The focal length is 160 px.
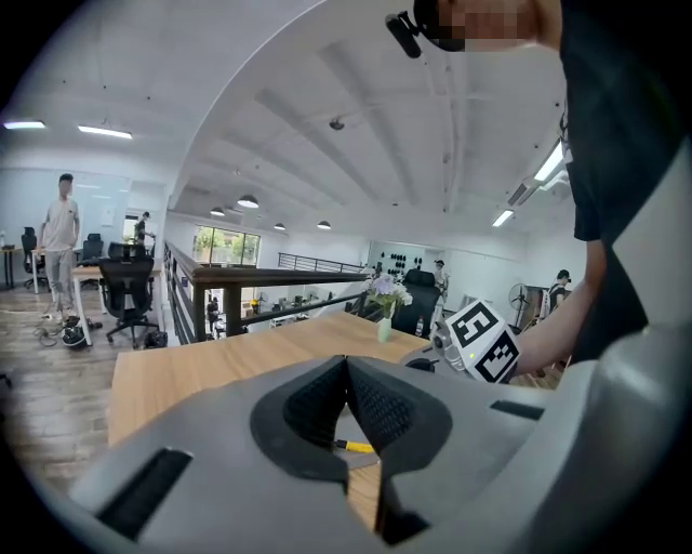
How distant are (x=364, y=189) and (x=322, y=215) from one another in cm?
237.8

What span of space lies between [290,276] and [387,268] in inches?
196.40

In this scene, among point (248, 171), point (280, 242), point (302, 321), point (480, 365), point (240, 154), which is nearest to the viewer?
point (480, 365)

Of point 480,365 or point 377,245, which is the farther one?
point 377,245

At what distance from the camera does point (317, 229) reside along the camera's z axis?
21.672ft

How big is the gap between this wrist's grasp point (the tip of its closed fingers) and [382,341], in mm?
749

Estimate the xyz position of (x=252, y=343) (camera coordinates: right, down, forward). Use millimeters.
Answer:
(-362, 256, 567)

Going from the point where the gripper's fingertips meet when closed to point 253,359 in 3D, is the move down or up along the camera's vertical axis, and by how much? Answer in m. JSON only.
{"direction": "down", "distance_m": 0.221}

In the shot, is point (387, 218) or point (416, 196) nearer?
point (416, 196)

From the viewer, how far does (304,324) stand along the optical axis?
0.848 meters

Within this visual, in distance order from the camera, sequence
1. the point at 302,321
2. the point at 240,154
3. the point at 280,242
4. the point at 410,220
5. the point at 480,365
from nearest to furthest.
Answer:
the point at 480,365
the point at 302,321
the point at 240,154
the point at 410,220
the point at 280,242

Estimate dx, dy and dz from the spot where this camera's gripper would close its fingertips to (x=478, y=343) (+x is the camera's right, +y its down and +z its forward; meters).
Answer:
(0.142, 0.020, 0.037)

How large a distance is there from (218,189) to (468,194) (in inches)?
305.61

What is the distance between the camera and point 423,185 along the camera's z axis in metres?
3.975

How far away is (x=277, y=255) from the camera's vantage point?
641.7 centimetres

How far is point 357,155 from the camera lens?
3.378 metres

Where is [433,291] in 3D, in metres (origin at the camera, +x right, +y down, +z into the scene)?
(1.006, 0.152, 1.736)

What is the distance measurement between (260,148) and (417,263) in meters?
5.590

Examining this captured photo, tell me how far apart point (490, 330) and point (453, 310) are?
550.9 centimetres

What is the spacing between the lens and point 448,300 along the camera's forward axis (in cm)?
460.1

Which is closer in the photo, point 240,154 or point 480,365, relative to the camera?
point 480,365

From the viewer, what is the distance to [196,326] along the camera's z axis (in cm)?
50.3

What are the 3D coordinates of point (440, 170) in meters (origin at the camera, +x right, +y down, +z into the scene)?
(2.218, -2.511, 3.080)

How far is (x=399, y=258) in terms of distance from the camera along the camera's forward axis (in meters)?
5.337

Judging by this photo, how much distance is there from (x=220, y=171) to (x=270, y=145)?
6.473 ft

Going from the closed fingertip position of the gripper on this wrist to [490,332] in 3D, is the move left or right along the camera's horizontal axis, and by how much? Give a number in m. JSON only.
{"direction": "right", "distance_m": 0.154}

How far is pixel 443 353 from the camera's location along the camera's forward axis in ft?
0.637
